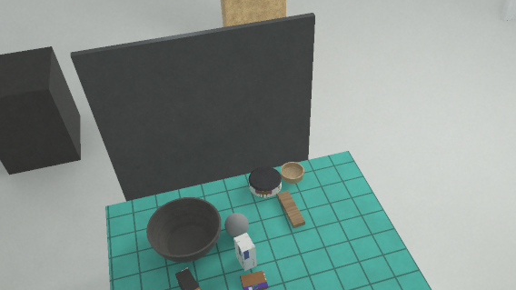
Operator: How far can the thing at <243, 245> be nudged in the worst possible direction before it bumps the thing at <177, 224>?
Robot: About 4 cm
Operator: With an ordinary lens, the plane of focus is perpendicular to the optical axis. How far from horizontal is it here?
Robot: About 47 degrees
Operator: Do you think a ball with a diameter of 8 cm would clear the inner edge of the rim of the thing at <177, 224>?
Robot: Yes
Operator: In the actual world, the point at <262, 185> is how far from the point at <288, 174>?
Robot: About 10 cm
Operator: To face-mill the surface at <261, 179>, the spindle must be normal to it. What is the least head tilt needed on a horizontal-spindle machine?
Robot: About 90 degrees
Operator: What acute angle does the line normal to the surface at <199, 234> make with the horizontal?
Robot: About 90 degrees
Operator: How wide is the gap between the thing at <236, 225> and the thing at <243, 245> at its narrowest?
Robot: About 3 cm
